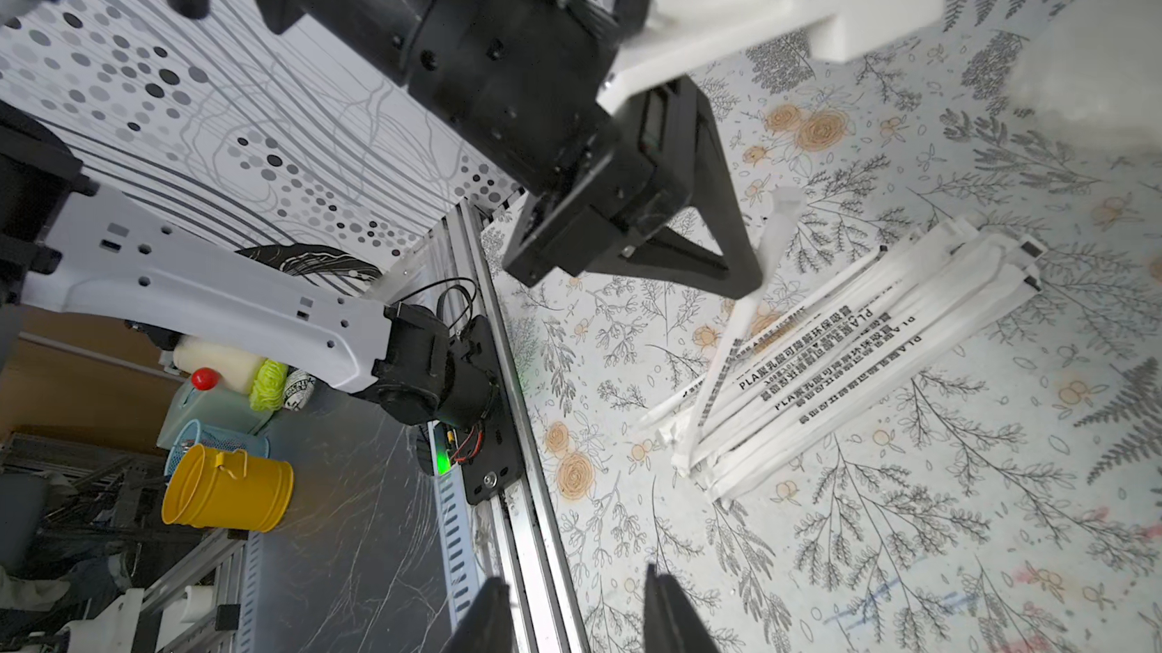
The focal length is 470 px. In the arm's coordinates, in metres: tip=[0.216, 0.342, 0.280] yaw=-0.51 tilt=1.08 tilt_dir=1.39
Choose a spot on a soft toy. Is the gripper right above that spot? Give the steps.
Soft toy: pixel (1135, 76)
Where the gripper would land: (802, 618)
Error right in the picture ≈ 0.218 m
Error up in the picture ≈ 0.221 m
Picture right, in the arm's axes = (cos(yaw), sin(yaw)) = (cos(-0.51), sin(-0.51)) = (0.873, -0.488)
Picture up, in the arm's axes = (-sin(yaw), cos(yaw)) = (0.488, 0.873)
Move = error right × picture right + error up × picture up = 0.218 × (0.873, -0.488) + 0.221 × (0.488, 0.873) = (0.298, 0.087) m
Goal = tip + move = (0.216, 0.342) + (0.298, 0.087) = (0.514, 0.429) m
Length of the move = √(0.298² + 0.087²) = 0.310 m
Lined up (within 0.02 m)? 0.310 ≥ 0.02, so no
